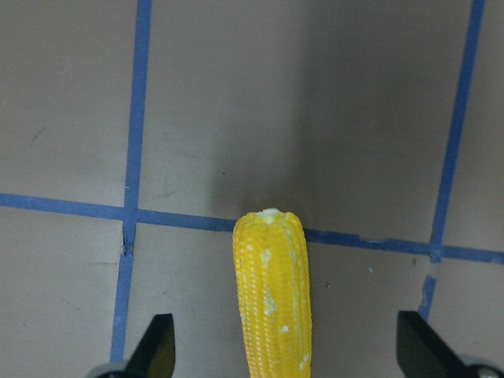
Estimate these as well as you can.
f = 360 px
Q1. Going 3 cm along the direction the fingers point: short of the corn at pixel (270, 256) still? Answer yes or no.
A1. yes

